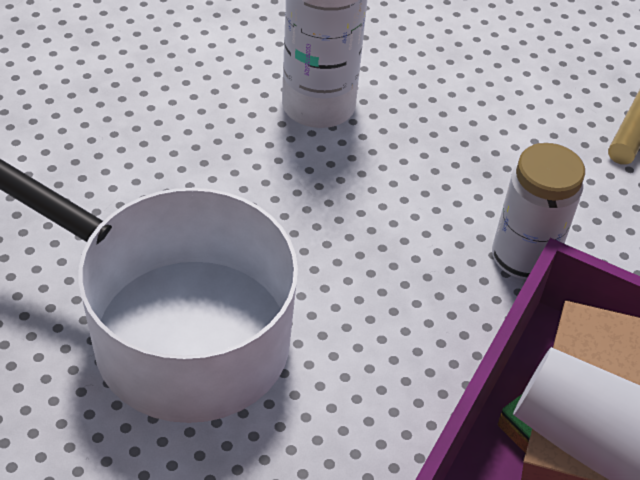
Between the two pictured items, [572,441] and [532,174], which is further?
[532,174]

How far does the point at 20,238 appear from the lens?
3.295 feet

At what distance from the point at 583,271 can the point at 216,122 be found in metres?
0.397

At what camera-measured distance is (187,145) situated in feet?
3.579

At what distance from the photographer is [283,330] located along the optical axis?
87.3 centimetres

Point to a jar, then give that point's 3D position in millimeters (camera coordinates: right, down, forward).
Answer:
[537, 206], at (180, -28, 927)

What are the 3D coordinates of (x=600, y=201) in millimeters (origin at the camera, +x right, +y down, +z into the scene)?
(269, -37, 1073)

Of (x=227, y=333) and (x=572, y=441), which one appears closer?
(x=572, y=441)

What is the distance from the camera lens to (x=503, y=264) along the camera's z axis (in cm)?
99.9

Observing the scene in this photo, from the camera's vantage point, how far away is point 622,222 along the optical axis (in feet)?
3.470

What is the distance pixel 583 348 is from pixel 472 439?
0.120m

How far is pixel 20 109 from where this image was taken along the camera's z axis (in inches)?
43.70

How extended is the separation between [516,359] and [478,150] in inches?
9.85

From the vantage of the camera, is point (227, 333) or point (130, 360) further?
point (227, 333)

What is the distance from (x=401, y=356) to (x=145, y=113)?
37.3cm

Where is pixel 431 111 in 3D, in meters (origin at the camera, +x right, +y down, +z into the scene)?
(0.114, -0.131, 1.141)

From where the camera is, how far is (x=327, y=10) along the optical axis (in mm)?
1005

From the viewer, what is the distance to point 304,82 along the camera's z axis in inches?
42.35
